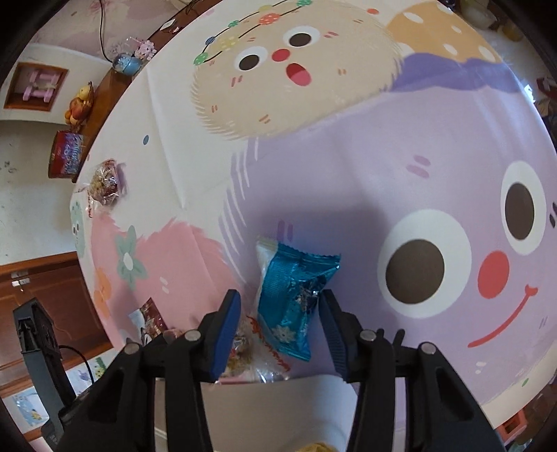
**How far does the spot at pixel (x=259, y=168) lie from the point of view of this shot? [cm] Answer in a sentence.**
The spot at pixel (x=259, y=168) appears at a camera distance of 13.2 cm.

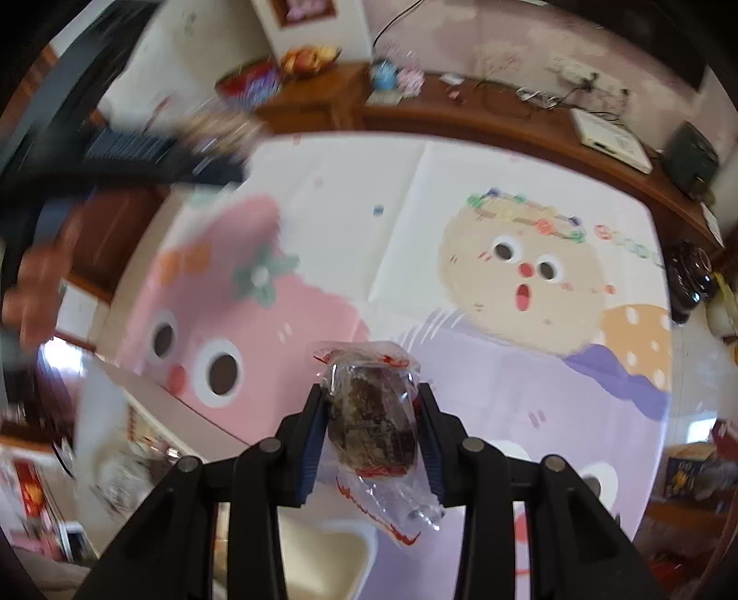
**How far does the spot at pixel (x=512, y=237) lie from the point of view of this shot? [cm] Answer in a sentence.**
The spot at pixel (x=512, y=237) appears at a camera distance of 23.7 cm.

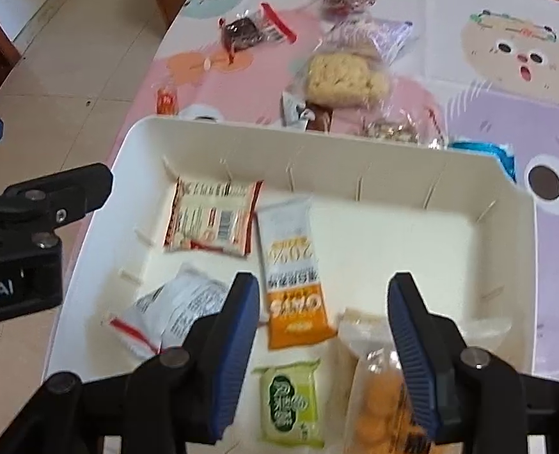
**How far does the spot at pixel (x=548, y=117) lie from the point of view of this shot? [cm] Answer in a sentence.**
The spot at pixel (x=548, y=117) appears at a camera distance of 34.3 cm.

